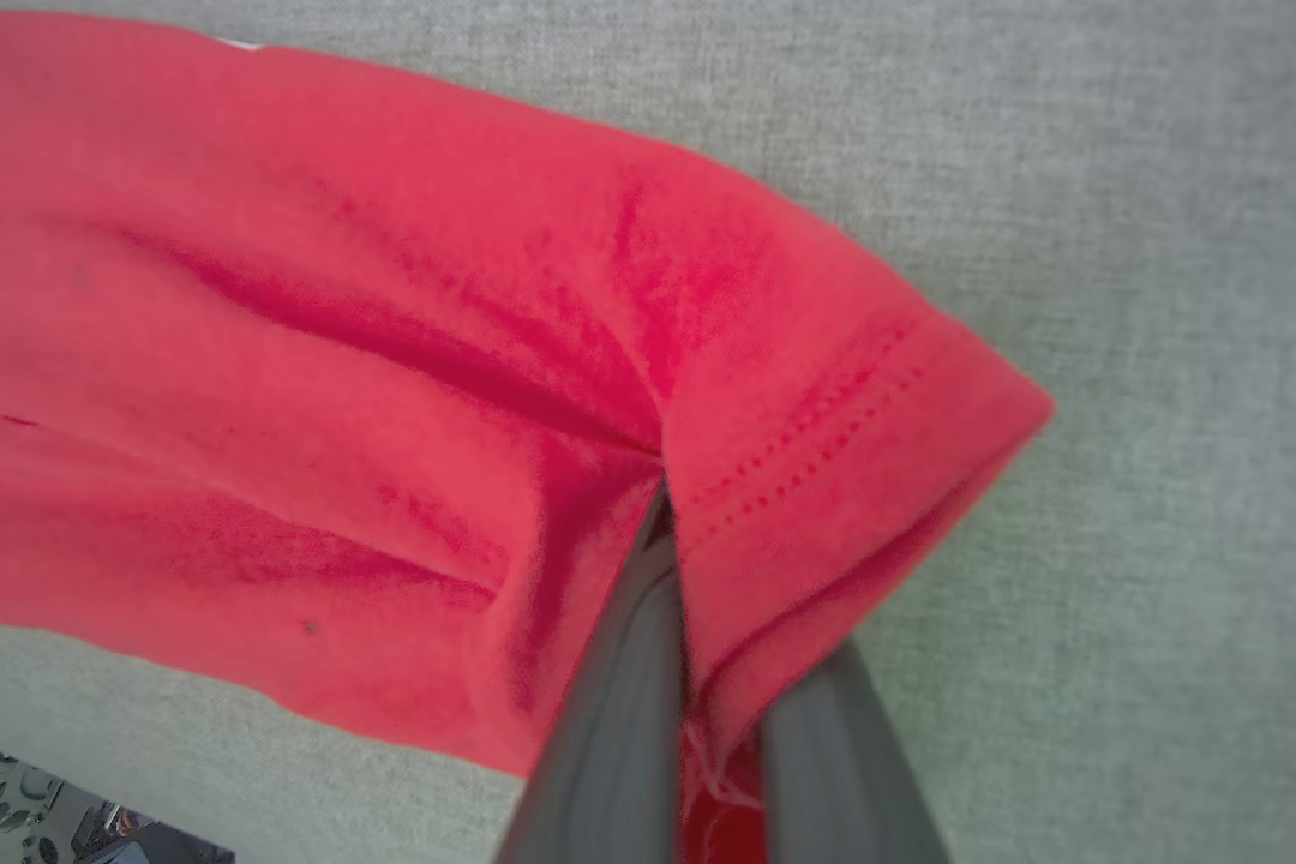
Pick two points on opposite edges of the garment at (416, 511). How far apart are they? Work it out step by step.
Real span ≈ 13.6 cm
Edge pixels: (354, 731), (532, 109)
Span in the image = √((532 − 354)² + (731 − 109)²) = 647 px
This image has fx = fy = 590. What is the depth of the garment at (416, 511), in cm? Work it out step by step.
Depth = focal length × real span / span in the image = 590 × 13.6 / 647 = 12.4 cm
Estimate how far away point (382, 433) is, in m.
0.11
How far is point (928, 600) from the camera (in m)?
0.10
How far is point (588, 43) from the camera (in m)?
0.10
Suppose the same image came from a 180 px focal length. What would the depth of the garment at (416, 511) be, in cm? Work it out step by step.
Depth = focal length × real span / span in the image = 180 × 13.6 / 647 = 3.8 cm
